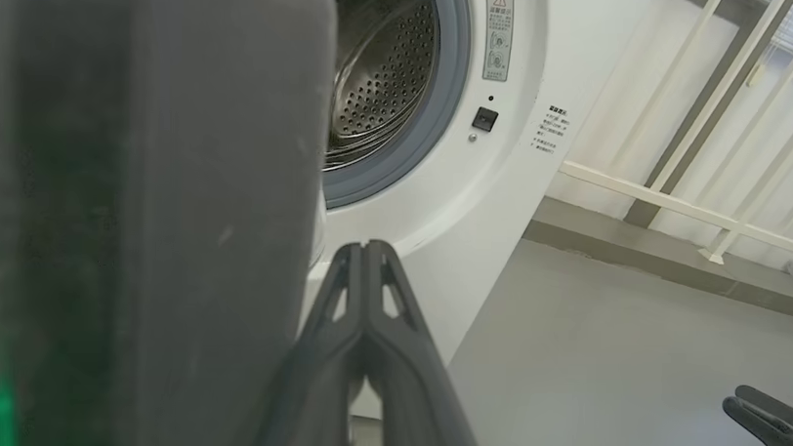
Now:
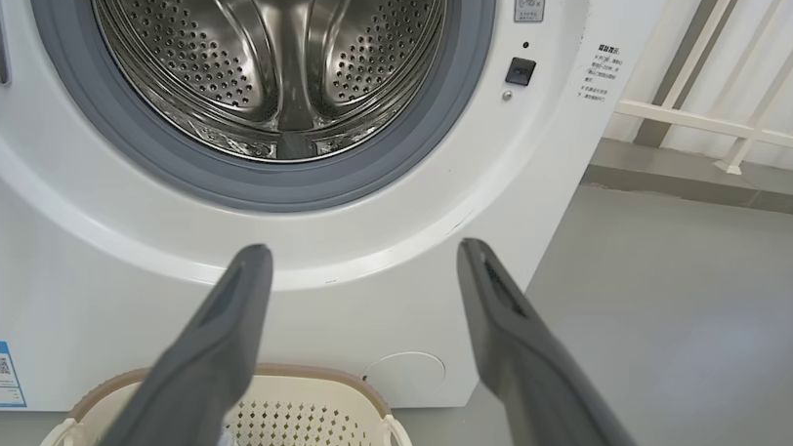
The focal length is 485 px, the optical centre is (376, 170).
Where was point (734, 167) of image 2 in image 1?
[717, 256]
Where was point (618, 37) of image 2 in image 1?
[566, 102]
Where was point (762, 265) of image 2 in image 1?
[729, 353]
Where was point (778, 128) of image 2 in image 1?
[763, 226]
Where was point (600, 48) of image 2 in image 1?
[550, 108]
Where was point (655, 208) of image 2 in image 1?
[634, 284]
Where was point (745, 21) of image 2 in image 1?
[736, 120]
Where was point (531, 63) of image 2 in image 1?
[494, 114]
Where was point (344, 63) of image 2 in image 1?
[351, 102]
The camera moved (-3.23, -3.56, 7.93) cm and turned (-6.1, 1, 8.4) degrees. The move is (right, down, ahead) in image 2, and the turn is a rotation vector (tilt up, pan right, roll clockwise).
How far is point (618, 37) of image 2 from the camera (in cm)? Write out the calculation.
Same point in image 1: (566, 102)
Lens distortion: small
Without the rotation = (566, 102) rotated by (6.1, -1, -8.4) degrees = (545, 22)
Disparity in x = 545 - 618 = -73 px
Pixels from centre = 545 - 376 = 169 px
Depth = (focal length * move right - pixels from centre * move ahead) / disparity = (485 * (-3.23) - 169 * 7.93) / (-73) = (-1566.55 - 1340.17) / (-73) = -2906.72 / (-73) = 39.8 cm
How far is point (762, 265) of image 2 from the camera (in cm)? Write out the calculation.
Same point in image 1: (729, 353)
Lens distortion: too large to triangulate
Depth by eye ~ 116.6 cm
